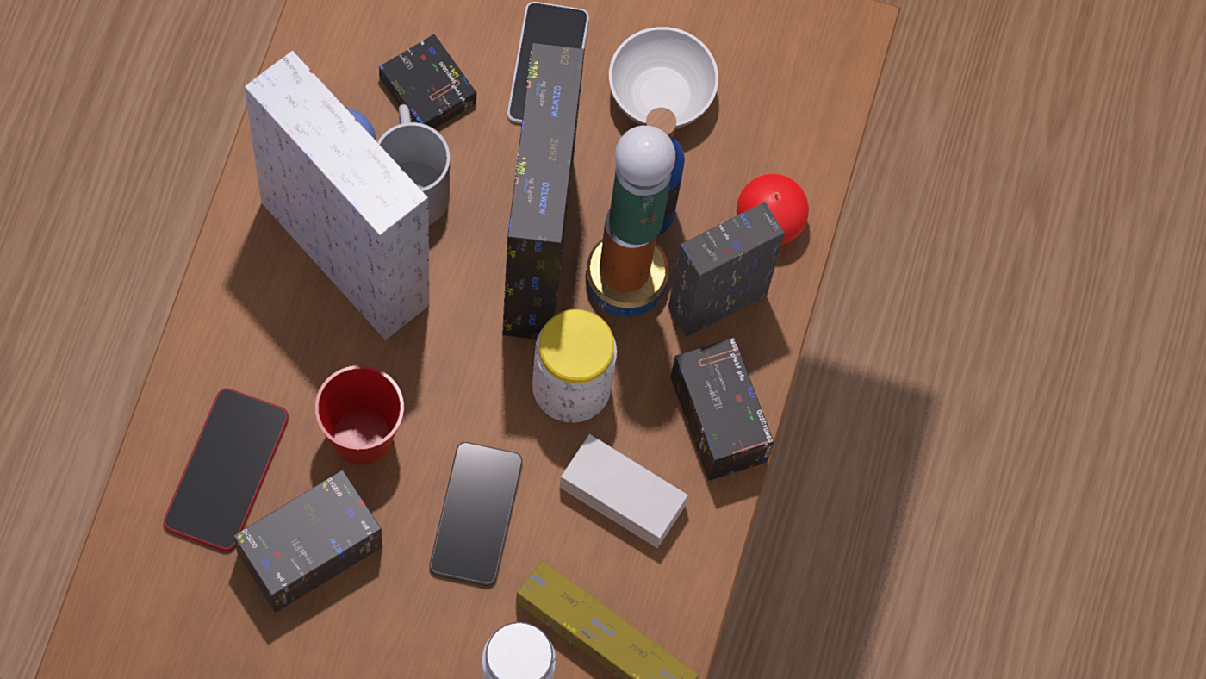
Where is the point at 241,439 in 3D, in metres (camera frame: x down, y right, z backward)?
(0.101, -0.366, -3.059)

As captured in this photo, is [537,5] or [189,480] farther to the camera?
[537,5]

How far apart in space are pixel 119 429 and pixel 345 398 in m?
0.980

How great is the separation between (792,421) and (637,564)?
99.1cm

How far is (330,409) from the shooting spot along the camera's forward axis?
9.964ft

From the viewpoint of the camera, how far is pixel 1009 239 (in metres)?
4.109

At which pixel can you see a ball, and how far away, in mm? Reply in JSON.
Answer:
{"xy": [644, 155], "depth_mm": 2807}

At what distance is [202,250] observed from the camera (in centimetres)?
313.6

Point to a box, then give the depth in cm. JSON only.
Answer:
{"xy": [339, 195], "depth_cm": 286.3}

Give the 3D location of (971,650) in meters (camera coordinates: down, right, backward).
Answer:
(0.402, 0.476, -3.909)

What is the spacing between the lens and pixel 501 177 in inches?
125.21

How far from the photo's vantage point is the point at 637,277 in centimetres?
306.7

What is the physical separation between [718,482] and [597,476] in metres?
0.130

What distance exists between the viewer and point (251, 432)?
3.062m

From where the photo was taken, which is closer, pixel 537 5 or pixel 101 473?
pixel 537 5

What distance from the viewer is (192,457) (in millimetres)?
3050

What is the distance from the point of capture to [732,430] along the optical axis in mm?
3025

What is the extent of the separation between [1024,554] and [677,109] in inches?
40.42

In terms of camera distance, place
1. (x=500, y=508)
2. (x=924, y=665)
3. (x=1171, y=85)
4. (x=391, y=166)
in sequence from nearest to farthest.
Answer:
(x=391, y=166), (x=500, y=508), (x=924, y=665), (x=1171, y=85)
